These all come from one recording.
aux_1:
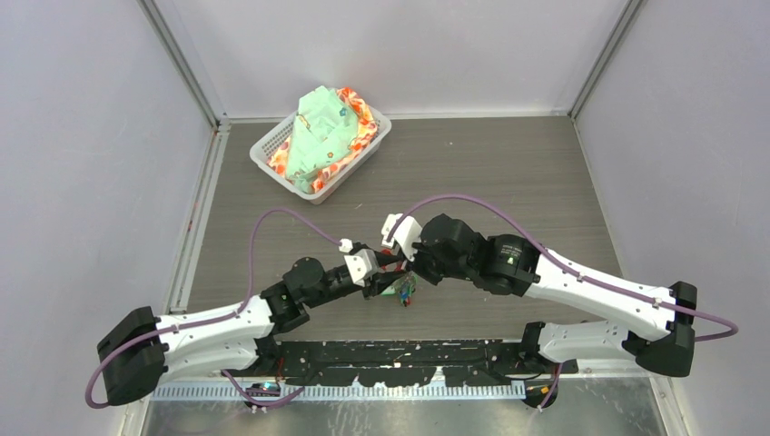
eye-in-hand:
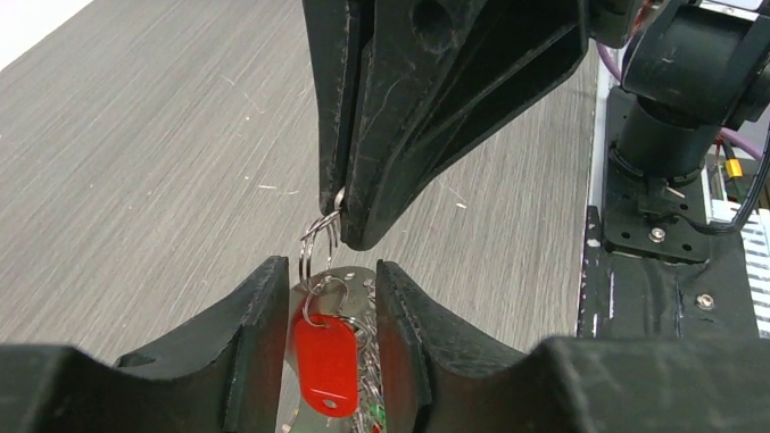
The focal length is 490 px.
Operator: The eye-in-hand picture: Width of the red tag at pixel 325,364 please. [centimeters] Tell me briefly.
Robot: The span of the red tag at pixel 325,364 from edge to edge is 2.0 centimeters.
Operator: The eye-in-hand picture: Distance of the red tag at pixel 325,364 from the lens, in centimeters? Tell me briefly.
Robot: Along the camera's viewing axis, the red tag at pixel 325,364 is 16.6 centimeters out.
